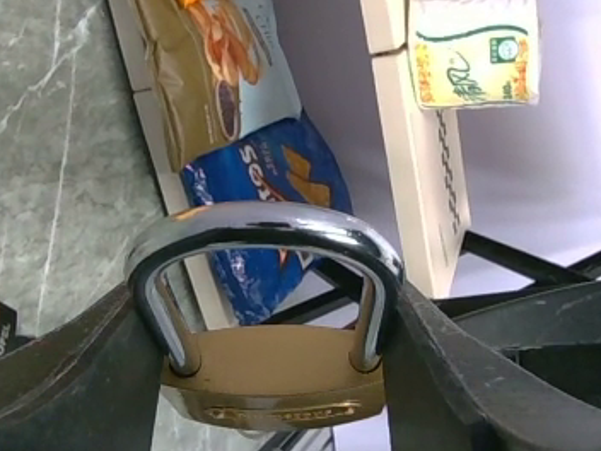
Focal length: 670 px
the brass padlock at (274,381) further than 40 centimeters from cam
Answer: no
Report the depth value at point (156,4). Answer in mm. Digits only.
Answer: 521
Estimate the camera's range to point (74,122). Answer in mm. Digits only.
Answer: 499
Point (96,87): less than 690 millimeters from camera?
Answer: yes
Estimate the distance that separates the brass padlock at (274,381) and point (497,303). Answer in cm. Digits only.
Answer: 11.2
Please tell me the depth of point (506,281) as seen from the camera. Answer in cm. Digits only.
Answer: 82.0
